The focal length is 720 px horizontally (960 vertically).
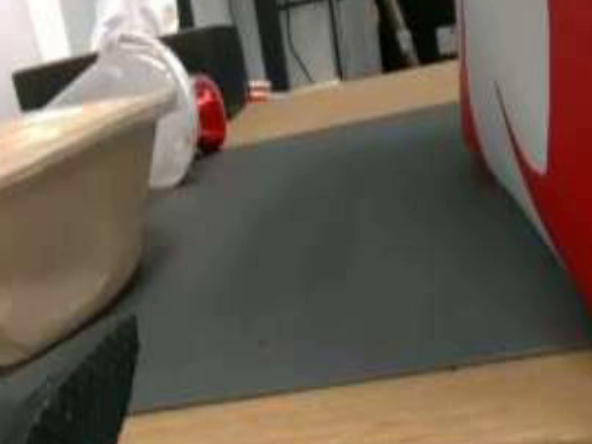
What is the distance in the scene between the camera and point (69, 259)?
1.009 ft

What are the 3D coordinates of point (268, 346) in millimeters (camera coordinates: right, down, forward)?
(-10, 36, 268)

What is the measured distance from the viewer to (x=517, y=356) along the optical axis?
0.699 ft

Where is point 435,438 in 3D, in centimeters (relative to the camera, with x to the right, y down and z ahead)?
(3.8, 4.4, 18.7)

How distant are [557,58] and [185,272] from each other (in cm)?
21.7

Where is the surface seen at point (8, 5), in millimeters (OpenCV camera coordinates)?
(-323, -181, 860)

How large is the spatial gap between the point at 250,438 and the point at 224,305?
10.5 cm

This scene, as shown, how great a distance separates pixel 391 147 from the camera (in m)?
0.507

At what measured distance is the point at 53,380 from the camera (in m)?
0.097

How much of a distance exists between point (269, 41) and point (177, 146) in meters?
0.975

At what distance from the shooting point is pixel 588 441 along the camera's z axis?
17.0 centimetres

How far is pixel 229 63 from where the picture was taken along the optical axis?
30.72 inches

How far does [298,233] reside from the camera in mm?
385

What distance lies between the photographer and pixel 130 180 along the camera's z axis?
1.087ft

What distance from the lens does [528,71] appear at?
0.764 ft
